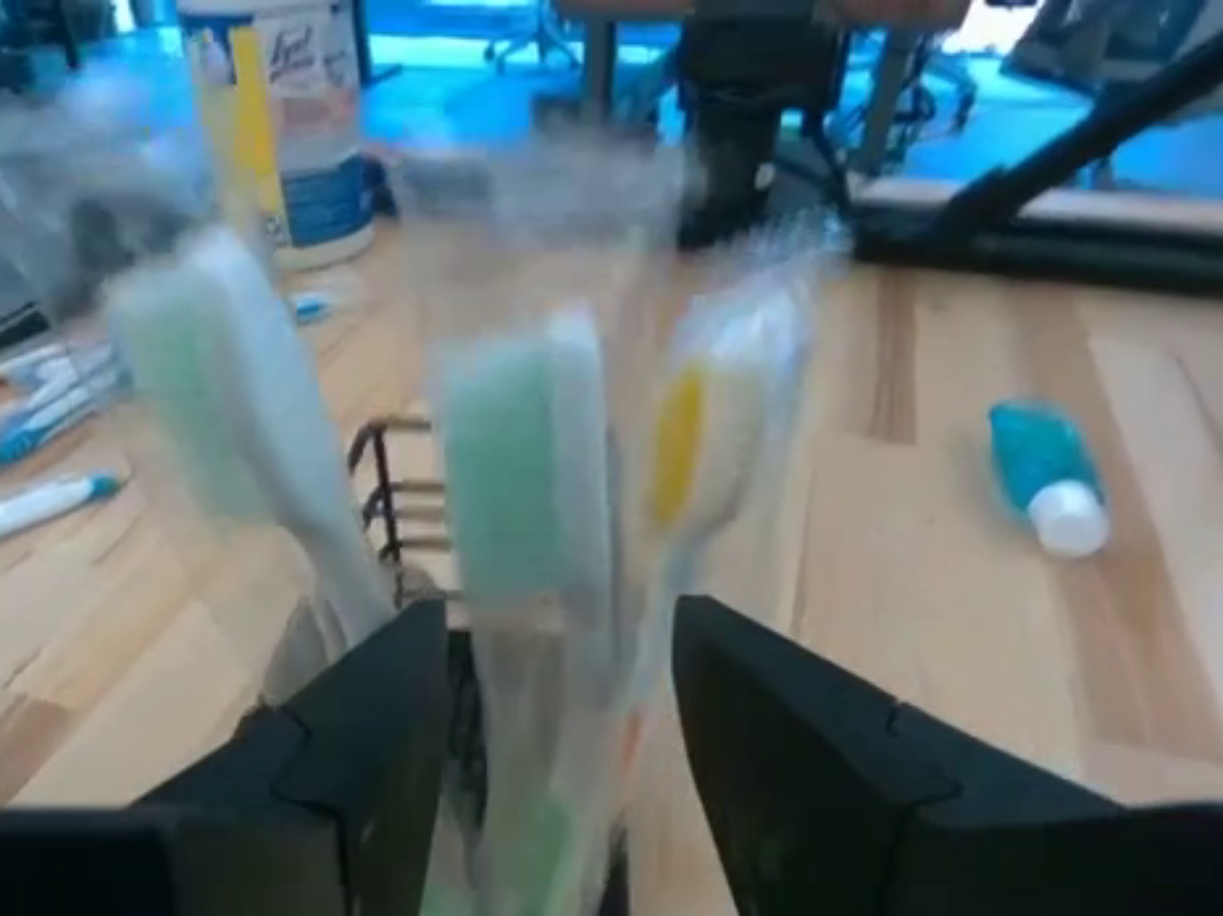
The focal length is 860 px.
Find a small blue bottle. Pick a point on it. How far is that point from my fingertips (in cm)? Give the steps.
Where the fingertips would meet: pixel (570, 631), depth ≈ 11.0 cm
Small blue bottle: pixel (1045, 464), depth ≈ 35.0 cm
Ahead = object depth − fingertip depth = 35.0 − 11.0 = 24.0 cm
Right of the fingertips ≈ 21.9 cm
Down from the fingertips ≈ -2.6 cm
Total distance = √(ahead² + right² + down²) = √(24.0² + 21.9² + (-2.6)²) = 32.6 cm
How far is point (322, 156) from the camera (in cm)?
54.7
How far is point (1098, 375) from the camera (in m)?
0.443
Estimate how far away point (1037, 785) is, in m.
0.061
